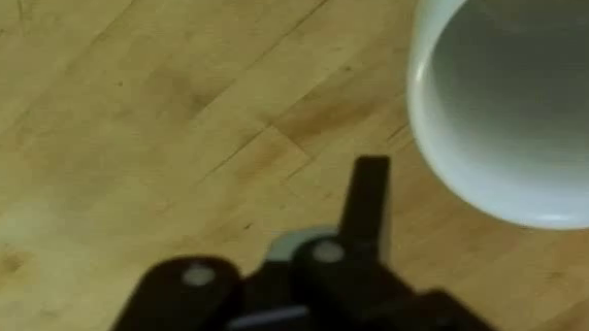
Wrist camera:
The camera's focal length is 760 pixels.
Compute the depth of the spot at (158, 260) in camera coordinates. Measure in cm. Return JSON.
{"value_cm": 37.3}
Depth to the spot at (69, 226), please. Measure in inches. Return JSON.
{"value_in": 14.5}
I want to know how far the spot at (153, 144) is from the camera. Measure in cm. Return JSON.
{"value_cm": 33.1}
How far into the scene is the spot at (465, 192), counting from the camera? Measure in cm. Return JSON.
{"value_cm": 19.4}
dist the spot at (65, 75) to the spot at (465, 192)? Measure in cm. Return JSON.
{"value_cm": 18.7}
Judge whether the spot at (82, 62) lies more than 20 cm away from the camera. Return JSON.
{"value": true}
